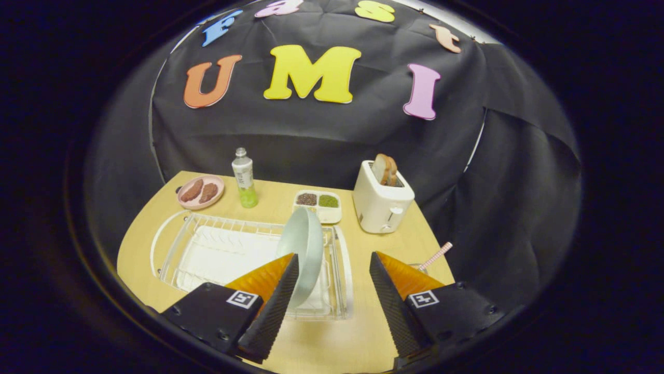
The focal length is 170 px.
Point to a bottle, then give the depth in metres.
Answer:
[244,179], 0.437 metres

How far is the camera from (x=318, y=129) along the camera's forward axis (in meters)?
0.605

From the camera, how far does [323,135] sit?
620 mm

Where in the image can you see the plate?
(303,249)

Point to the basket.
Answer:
(417,267)

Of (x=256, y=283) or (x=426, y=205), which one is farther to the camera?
(x=426, y=205)

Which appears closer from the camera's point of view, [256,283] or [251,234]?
[256,283]

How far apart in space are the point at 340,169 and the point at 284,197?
0.273 metres

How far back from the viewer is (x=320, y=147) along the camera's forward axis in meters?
0.651

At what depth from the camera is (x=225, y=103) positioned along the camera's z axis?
0.483m

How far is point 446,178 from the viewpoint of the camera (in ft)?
2.481

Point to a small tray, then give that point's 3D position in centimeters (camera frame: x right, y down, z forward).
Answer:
(318, 205), at (-6.1, 5.7, 54.8)

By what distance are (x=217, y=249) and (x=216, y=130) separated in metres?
0.579

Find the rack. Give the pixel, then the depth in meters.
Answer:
[249,228], 0.424 meters

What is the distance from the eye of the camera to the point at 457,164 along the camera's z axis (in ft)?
2.293

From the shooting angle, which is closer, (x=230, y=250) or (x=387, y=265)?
(x=387, y=265)

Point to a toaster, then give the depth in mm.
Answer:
[383, 202], 412 mm

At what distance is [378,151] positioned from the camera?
670 mm

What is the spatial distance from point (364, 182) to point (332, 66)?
1.661 ft

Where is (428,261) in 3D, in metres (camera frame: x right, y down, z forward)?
(0.182, 0.161, 0.268)

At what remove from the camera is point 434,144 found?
641 mm

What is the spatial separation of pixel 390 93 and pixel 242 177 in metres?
0.622

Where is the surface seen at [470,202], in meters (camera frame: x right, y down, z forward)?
(0.684, 0.067, 0.650)
